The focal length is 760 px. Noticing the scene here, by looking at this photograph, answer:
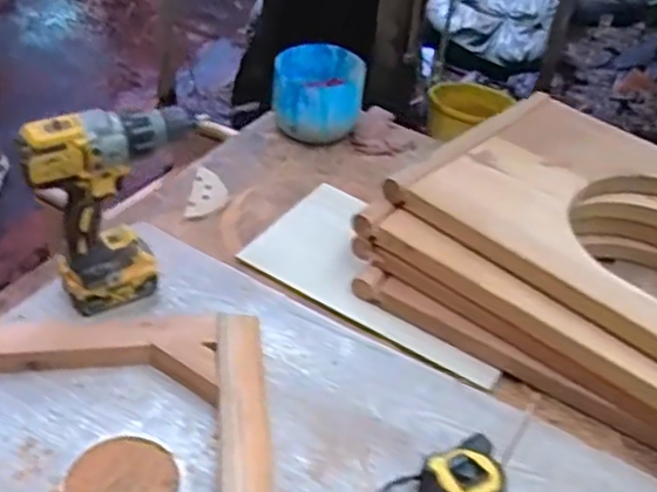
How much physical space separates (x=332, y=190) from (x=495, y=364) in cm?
41.0

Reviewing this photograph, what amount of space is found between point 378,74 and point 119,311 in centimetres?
179.5

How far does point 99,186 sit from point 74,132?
80 millimetres

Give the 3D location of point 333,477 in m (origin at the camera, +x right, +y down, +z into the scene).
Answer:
(0.006, 0.249, 0.824)

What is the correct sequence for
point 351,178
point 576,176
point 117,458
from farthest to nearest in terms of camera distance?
point 351,178 → point 576,176 → point 117,458

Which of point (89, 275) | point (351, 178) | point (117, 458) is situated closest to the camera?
point (117, 458)

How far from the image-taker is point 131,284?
0.990 meters

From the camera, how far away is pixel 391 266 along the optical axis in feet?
3.420

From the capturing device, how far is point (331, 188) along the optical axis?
123.9 centimetres

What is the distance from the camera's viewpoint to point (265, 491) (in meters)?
0.776

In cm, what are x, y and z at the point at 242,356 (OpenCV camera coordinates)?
(-10.3, 13.2, 90.7)

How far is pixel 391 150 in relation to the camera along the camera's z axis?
1.387 metres

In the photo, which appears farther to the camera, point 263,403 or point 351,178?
point 351,178

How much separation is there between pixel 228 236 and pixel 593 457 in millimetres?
588

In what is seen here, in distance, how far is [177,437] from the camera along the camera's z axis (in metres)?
0.847

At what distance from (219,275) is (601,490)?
56.1 centimetres

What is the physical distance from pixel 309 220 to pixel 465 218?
268mm

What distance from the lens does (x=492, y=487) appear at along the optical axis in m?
0.764

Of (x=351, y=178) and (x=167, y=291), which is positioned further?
(x=351, y=178)

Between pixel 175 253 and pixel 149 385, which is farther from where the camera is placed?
pixel 175 253

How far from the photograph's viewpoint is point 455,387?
0.949 meters

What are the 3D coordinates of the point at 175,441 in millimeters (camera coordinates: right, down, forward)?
(-170, 217, 843)

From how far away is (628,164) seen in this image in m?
1.118
